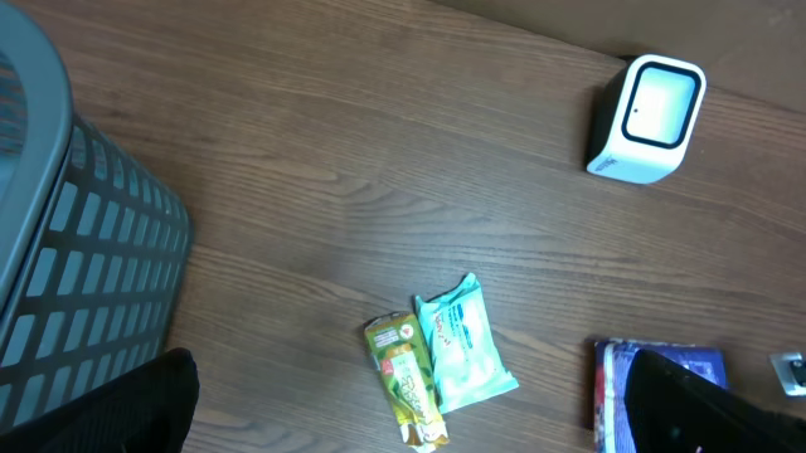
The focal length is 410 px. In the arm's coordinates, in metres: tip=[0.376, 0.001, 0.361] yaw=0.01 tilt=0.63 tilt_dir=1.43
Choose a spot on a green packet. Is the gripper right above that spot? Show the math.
Green packet: pixel (393, 332)
Going straight down, the gripper lands at: (368, 313)
Error right in the picture: about 0.026 m
Error up in the picture: about -0.017 m
Picture right, in the arm's axes = (cos(yaw), sin(yaw)) = (cos(0.01), sin(0.01)) = (1.000, 0.010)
Picture up, in the arm's axes = (-sin(yaw), cos(yaw)) = (-0.010, 1.000)
Move = error right * picture right + error up * picture up = 0.026 * (1.000, 0.010) + (-0.017) * (-0.010, 1.000) = (0.026, -0.017) m
Target = tip + move = (0.376, 0.001) + (0.026, -0.017) = (0.402, -0.016) m
Length of the move = sqrt(0.026^2 + (-0.017)^2) = 0.031 m
Lined up (within 0.02 m)? 0.031 >= 0.02, so no
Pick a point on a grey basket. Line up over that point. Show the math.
Grey basket: pixel (96, 230)
Going straight down, the gripper lands at: (368, 313)
Error right in the picture: about -0.174 m
Error up in the picture: about 0.057 m
Picture right, in the arm's axes = (cos(yaw), sin(yaw)) = (cos(0.01), sin(0.01)) = (1.000, 0.010)
Picture up, in the arm's axes = (-sin(yaw), cos(yaw)) = (-0.010, 1.000)
Move = error right * picture right + error up * picture up = -0.174 * (1.000, 0.010) + 0.057 * (-0.010, 1.000) = (-0.175, 0.055) m
Target = tip + move = (0.376, 0.001) + (-0.175, 0.055) = (0.201, 0.056) m
Length of the move = sqrt((-0.175)^2 + 0.055^2) = 0.183 m
Lined up already (within 0.02 m)? 0.183 >= 0.02, so no
